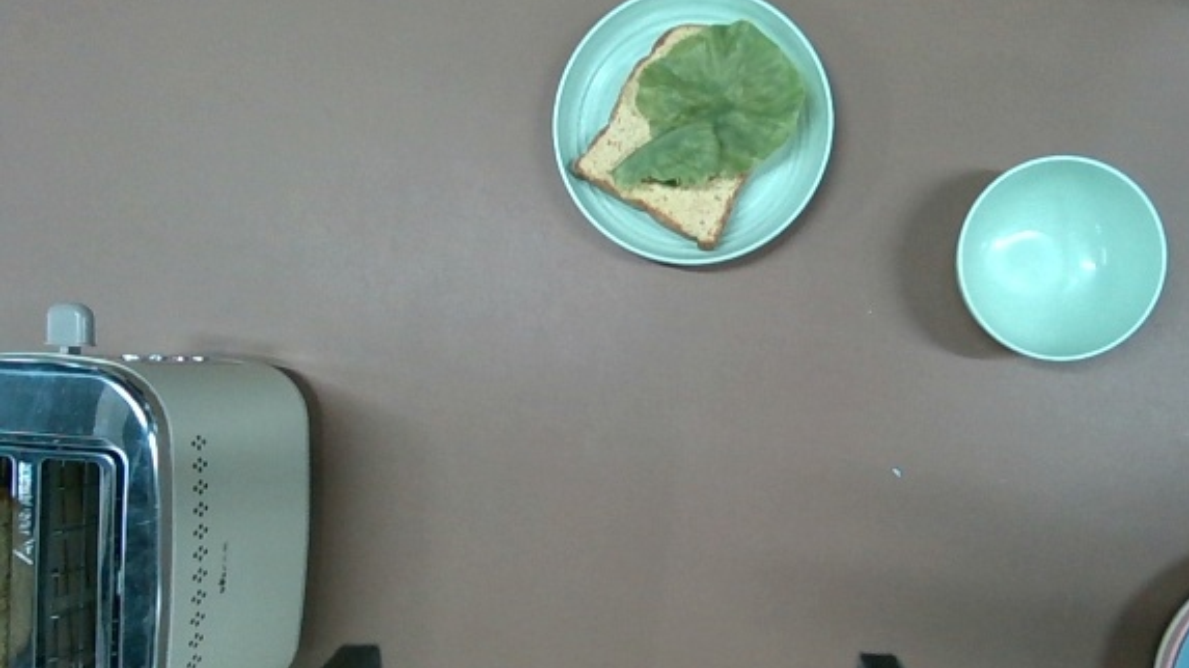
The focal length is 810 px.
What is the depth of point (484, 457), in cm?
60.9
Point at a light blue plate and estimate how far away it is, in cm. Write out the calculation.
Location: (785, 181)
Opposite edges: (552, 124), (833, 124)
Span in the image = 833 - 552 = 281 px
True span: about 20.0 cm
Distance = focal length * true span / span in the image = 810 * 20.0 / 281 = 57.7 cm
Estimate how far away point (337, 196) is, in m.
0.61
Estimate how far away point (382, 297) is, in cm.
61.0
